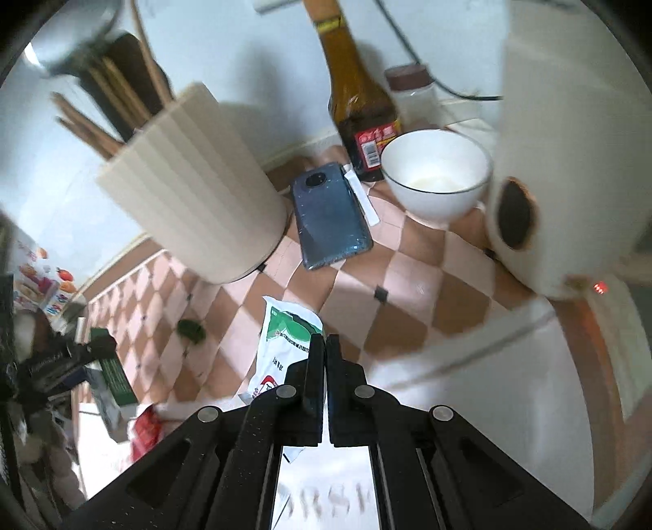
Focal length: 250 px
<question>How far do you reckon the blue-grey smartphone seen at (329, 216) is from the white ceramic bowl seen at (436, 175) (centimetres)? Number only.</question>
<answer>14.0</answer>
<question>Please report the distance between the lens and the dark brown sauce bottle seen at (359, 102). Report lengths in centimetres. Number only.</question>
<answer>22.5</answer>
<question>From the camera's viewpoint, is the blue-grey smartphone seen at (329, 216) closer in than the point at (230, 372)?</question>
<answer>No</answer>
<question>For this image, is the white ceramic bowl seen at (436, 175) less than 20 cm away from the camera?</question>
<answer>No</answer>
